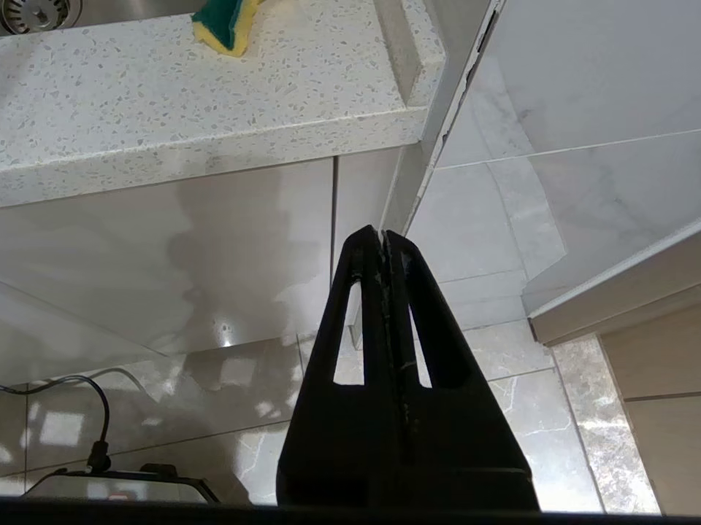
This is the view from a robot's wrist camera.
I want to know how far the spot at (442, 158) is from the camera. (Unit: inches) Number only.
12.9

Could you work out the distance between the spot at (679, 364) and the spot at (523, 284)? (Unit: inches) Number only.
12.3

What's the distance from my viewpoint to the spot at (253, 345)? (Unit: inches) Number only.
39.2

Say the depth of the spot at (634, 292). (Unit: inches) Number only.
28.0

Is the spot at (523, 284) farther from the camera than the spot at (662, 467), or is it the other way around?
spot at (662, 467)

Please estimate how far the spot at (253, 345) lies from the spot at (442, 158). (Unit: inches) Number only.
30.0

